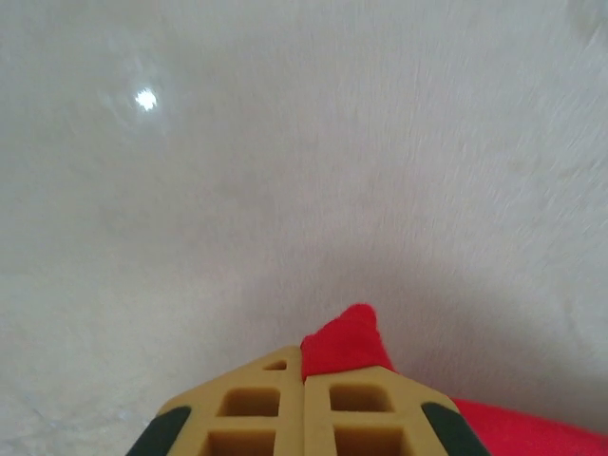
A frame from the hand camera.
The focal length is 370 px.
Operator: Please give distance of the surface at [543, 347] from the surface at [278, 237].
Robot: 9.8 centimetres
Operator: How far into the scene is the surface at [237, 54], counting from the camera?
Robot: 14.2 centimetres
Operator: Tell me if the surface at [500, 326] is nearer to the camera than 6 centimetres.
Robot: no
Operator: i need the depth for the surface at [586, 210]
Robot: 11.8 centimetres
